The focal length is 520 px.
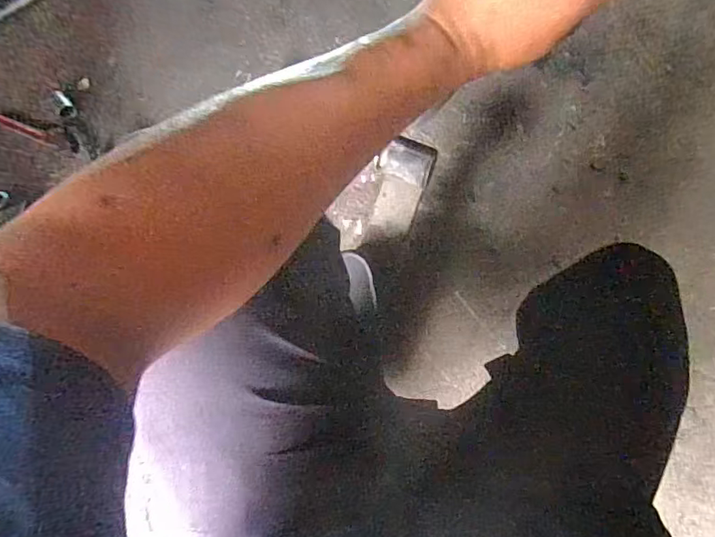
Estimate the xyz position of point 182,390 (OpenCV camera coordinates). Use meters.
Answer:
(-0.105, 0.077, 0.341)

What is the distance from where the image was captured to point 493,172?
2.816 ft

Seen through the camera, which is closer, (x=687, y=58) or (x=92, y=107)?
(x=687, y=58)

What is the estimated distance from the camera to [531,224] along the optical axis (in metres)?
0.841

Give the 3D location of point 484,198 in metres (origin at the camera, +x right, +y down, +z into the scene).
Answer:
(0.217, -0.114, 0.854)

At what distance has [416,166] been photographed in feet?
2.485

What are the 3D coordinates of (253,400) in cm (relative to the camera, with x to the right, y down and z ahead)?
(-6.5, 8.8, 35.5)

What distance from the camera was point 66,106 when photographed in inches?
39.19

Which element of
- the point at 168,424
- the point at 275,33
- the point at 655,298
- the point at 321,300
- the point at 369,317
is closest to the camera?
the point at 168,424

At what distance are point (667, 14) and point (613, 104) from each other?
7.14 inches

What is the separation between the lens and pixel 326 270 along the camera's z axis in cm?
39.2

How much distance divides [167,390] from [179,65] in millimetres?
788

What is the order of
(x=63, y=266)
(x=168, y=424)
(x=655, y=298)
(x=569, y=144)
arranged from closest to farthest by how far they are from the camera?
(x=63, y=266) → (x=168, y=424) → (x=655, y=298) → (x=569, y=144)

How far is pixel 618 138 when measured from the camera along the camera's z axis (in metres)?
0.828

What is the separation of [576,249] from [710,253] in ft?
0.698

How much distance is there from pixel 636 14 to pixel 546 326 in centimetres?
62.5

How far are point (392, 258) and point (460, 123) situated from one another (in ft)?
0.862

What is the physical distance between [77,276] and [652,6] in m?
0.974

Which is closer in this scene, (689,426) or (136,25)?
(689,426)

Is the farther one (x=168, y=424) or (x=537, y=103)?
(x=537, y=103)

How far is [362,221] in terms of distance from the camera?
883 mm

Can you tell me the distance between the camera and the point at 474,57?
285 millimetres

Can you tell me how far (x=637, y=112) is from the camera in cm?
82.5
